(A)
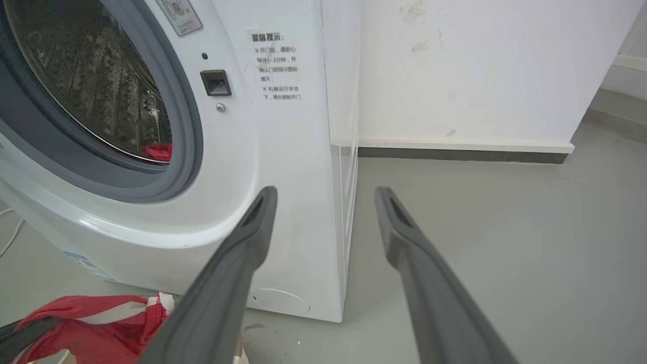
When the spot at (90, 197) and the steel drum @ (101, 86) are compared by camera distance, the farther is the steel drum @ (101, 86).
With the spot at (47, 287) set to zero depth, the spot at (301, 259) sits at -26.4 cm.
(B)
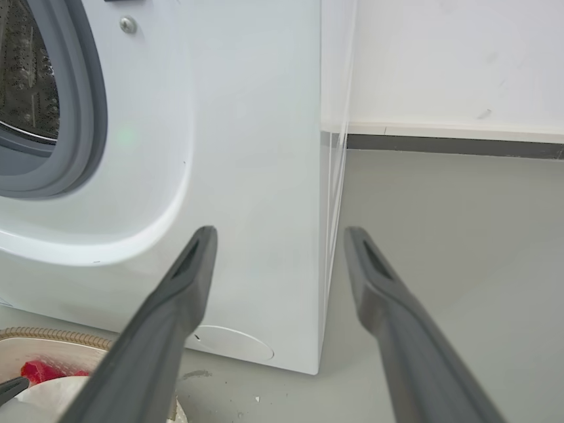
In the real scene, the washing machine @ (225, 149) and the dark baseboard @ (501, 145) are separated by 80.7 cm, point to point.
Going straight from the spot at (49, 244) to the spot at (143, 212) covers 17.0 cm.
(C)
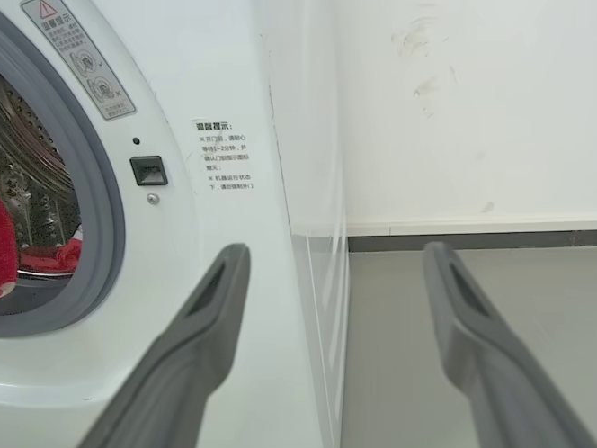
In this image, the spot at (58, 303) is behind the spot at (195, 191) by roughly 10.5 cm.
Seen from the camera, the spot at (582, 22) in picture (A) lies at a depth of 56.6 cm.
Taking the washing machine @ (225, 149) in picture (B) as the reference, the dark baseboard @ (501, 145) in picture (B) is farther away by 57.6 cm.
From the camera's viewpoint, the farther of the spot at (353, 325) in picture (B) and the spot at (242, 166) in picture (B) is the spot at (353, 325) in picture (B).
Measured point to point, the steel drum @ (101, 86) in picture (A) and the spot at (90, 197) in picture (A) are 31.0 cm apart.
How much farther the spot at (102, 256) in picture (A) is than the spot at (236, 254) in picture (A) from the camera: 40.2 cm.
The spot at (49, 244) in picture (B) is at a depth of 36.2 cm.
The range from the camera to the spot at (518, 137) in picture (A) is 77.7 cm.
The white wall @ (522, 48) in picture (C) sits 76.3 cm from the camera.
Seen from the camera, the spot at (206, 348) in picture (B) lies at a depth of 46.0 cm.
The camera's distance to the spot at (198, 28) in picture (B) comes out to 14.4 cm.
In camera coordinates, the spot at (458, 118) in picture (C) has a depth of 84.6 cm.
